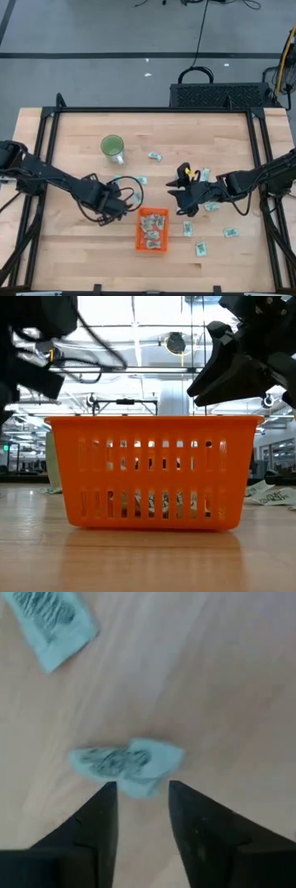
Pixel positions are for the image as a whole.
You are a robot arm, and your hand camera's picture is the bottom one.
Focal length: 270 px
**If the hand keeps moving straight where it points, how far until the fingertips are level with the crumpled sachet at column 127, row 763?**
0.034 meters

